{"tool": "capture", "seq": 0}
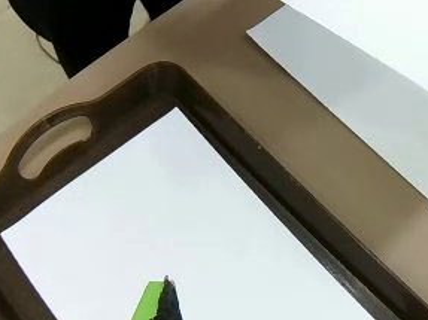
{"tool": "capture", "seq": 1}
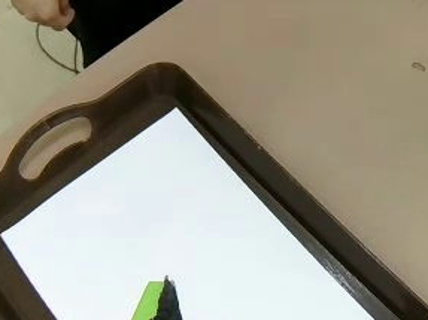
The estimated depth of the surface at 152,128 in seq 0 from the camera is 52.5 cm.
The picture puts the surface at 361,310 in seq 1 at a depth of 45.6 cm.
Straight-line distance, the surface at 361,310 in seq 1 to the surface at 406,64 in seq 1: 27.7 cm.
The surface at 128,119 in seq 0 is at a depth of 52.8 cm.
